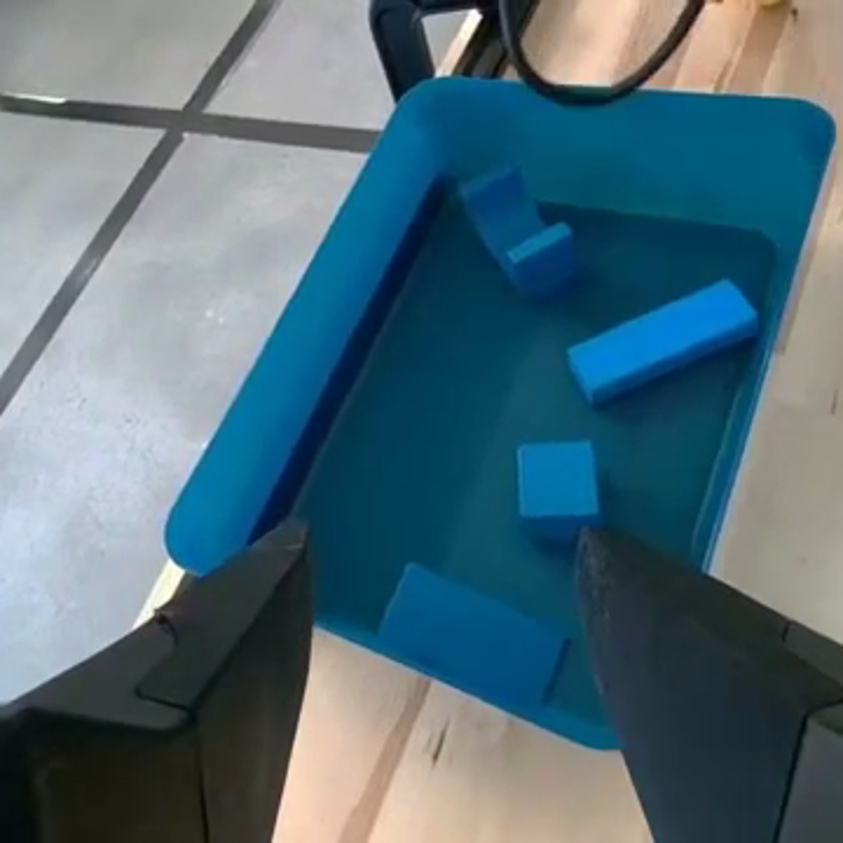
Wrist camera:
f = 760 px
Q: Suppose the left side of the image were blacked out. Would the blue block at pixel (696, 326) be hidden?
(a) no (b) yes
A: (a) no
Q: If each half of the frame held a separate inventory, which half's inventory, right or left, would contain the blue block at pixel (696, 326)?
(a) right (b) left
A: (a) right
